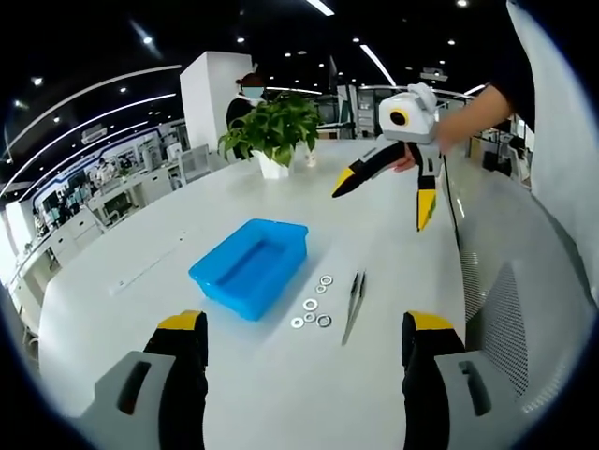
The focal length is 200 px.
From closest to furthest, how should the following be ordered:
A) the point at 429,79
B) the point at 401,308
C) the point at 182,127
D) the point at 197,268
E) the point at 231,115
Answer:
the point at 401,308 < the point at 197,268 < the point at 231,115 < the point at 429,79 < the point at 182,127

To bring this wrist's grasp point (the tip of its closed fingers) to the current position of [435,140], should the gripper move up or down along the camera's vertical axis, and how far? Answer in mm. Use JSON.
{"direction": "up", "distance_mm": 178}

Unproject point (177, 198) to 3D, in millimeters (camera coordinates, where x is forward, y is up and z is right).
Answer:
(766, 124, -576)

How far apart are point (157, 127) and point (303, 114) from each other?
233.59 inches

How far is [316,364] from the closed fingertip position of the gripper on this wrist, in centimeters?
10.6

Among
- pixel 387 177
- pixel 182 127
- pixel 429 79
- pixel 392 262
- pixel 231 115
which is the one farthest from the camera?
pixel 182 127

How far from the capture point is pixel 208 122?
2.628 metres

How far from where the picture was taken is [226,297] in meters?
0.215

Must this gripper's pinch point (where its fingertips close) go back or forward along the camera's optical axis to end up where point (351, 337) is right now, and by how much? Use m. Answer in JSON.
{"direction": "forward", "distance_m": 0.080}

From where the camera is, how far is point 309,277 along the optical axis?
0.293 m

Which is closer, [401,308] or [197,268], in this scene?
[401,308]

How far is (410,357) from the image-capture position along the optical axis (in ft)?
0.222

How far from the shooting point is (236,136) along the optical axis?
2.072 ft

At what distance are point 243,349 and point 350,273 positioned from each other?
18.6 centimetres

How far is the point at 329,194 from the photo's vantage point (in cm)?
56.3

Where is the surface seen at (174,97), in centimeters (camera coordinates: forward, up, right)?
(348.7, 332.6, -334.4)

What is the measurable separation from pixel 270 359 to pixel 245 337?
1.79 inches

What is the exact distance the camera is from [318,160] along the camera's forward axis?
0.963 meters

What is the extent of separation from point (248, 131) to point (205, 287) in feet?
1.860

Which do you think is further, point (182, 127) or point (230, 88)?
point (182, 127)

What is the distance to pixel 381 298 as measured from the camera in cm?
23.8

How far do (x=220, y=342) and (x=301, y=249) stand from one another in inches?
7.37

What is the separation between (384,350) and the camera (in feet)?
0.568

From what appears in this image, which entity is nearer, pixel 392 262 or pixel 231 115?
pixel 392 262

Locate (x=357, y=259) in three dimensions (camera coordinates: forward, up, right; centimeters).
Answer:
(31.4, -5.5, 8.8)

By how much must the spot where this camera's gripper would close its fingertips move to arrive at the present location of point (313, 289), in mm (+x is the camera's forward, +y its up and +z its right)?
(155, -32, 10)

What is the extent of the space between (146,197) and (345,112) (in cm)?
252.6
